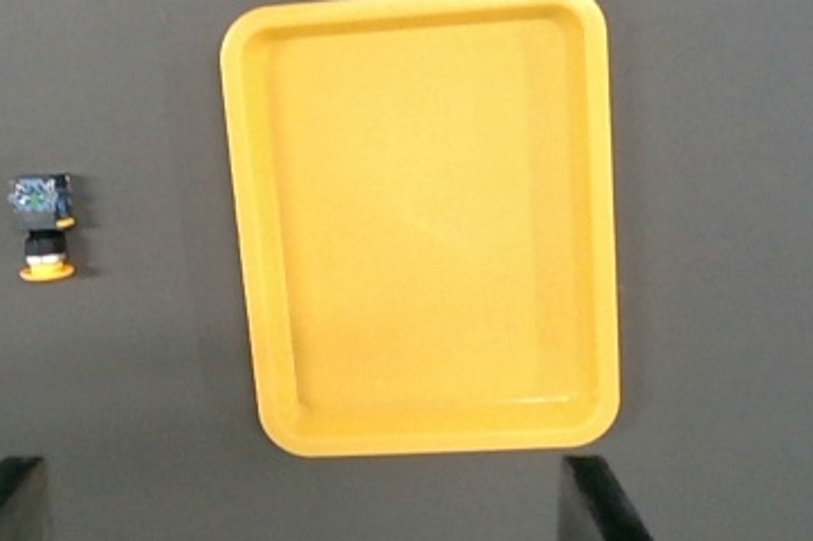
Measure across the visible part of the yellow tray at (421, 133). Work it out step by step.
Real span ≈ 26.3 cm
Edge pixels: (238, 233), (611, 211)
Span in pixels = √((611 - 238)² + (233 - 211)²) = 374 px
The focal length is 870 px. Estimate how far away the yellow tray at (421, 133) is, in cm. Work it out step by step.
Depth = focal length × real span / span in pixels = 870 × 26.3 / 374 = 61.2 cm
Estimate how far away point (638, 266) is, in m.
0.64
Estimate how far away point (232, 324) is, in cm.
67.7
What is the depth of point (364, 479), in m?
0.69
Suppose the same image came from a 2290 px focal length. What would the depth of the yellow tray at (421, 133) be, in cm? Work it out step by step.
Depth = focal length × real span / span in pixels = 2290 × 26.3 / 374 = 161.0 cm
